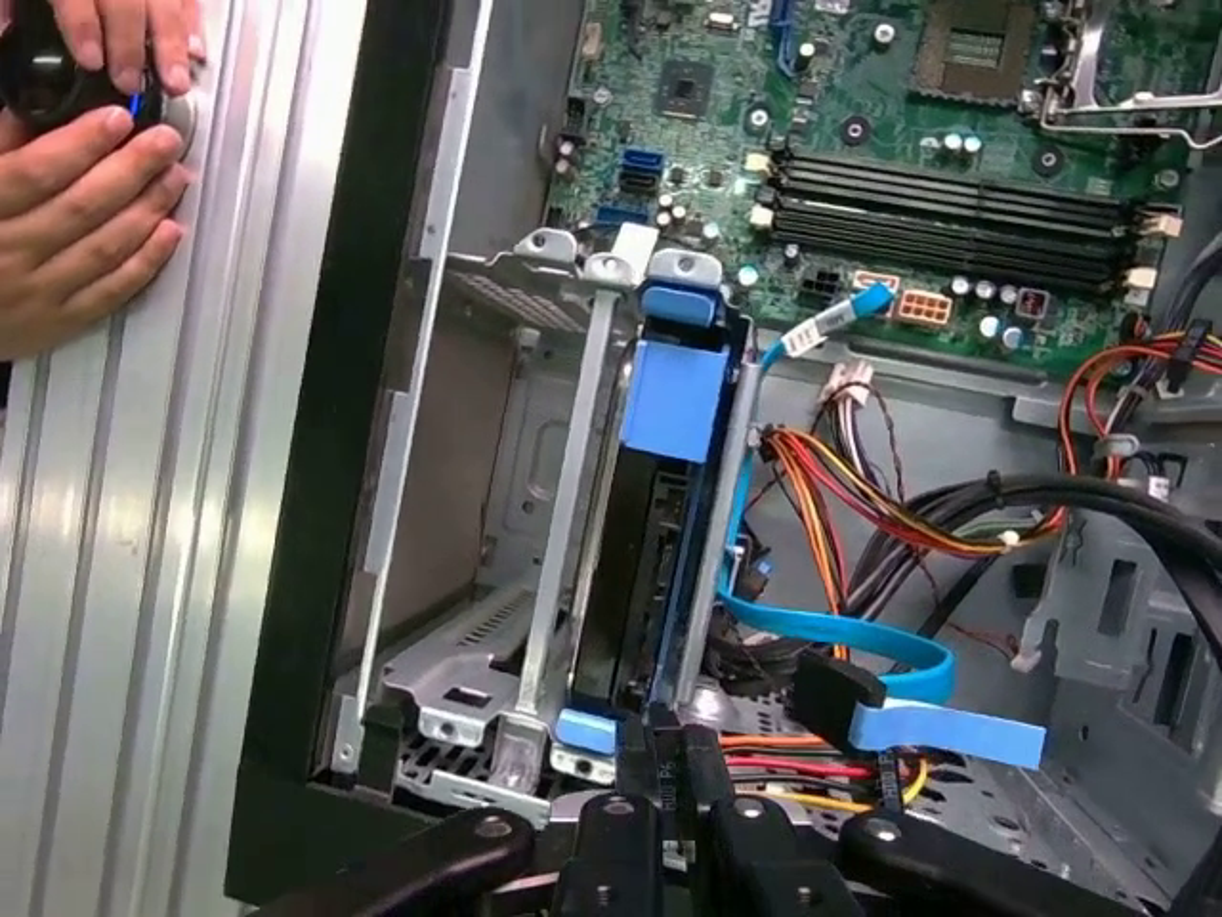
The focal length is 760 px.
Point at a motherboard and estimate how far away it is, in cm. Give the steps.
Position in the image: (982, 157)
Edge pixels: (552, 189), (1182, 189)
Size in the image = 1182 - 552 = 630 px
Actual size ≈ 24.5 cm
Distance from the camera = focal length · actual size / size in the image = 760 · 24.5 / 630 = 29.6 cm
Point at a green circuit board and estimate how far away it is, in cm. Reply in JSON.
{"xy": [676, 77], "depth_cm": 31.1}
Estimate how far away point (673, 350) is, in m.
0.179
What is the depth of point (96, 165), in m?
0.332
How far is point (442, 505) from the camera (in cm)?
27.5
